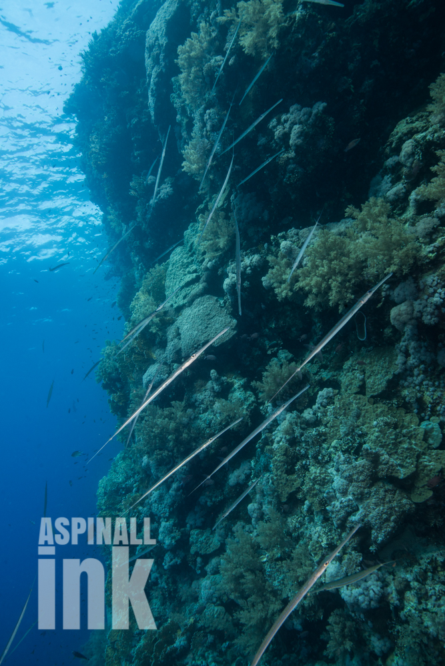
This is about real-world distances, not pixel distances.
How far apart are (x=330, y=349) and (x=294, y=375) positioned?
2.83 ft

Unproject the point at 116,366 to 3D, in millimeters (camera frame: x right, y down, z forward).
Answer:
(-4868, 1546, 12211)

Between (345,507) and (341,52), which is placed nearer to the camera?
(345,507)

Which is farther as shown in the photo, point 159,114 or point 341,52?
point 159,114

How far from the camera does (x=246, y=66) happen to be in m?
6.69

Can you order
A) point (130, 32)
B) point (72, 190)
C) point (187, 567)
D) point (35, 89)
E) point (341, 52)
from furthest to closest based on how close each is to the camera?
1. point (72, 190)
2. point (35, 89)
3. point (130, 32)
4. point (187, 567)
5. point (341, 52)

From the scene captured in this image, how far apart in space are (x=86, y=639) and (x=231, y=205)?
36273mm

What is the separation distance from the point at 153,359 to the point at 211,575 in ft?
20.5

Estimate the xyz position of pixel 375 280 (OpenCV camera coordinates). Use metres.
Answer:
(2.35, -0.81, 4.08)

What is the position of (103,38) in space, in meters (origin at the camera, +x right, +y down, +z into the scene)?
(-6.49, -16.03, 14.45)

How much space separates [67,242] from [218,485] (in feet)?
105

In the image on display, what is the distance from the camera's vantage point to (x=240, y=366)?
7.16 m

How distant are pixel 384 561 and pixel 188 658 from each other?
653cm

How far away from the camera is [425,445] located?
329cm

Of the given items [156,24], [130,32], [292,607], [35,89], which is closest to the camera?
[292,607]

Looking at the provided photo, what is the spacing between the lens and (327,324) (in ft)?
17.1

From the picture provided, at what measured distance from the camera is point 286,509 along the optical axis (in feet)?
15.4

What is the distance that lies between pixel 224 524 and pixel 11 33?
1042 inches

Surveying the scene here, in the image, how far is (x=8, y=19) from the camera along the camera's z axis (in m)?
14.6

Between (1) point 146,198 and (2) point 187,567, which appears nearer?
(2) point 187,567

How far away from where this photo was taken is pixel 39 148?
64.3 feet

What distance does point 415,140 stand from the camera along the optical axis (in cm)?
414

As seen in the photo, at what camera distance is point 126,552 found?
877 cm
